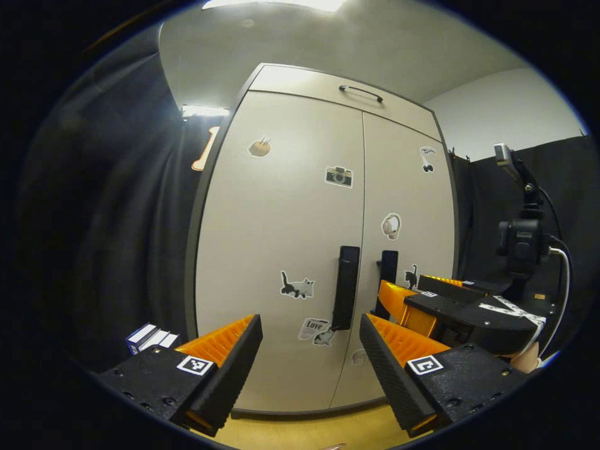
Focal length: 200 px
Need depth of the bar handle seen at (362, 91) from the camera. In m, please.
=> 0.379 meters
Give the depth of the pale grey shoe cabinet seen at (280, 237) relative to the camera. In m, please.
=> 0.290 meters
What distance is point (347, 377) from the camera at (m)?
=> 0.273 meters
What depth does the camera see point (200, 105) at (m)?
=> 1.991 meters
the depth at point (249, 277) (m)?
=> 0.272 meters
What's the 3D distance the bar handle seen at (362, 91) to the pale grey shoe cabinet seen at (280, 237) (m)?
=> 0.451 meters
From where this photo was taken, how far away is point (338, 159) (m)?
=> 0.329 meters
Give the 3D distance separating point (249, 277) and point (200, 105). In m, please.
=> 2.871 meters
